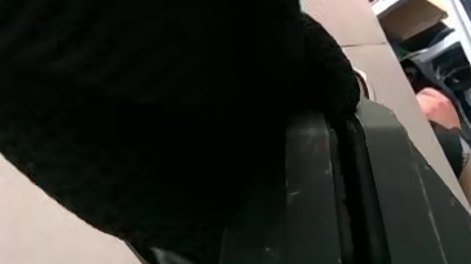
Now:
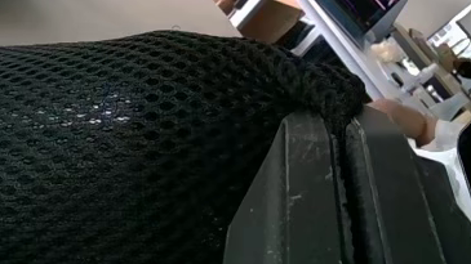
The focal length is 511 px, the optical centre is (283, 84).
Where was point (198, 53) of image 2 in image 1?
moved
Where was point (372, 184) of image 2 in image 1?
on the gripper
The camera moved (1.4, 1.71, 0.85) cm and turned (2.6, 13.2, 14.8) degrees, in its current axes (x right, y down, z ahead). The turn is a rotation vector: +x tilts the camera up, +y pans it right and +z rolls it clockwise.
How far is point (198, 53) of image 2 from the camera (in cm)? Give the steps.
Match in image 1: it moved, so can't triangulate
Depth ≈ 11.4 cm
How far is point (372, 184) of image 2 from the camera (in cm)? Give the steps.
Match in image 1: it moves with the camera, so can't triangulate
Depth ≈ 7.0 cm
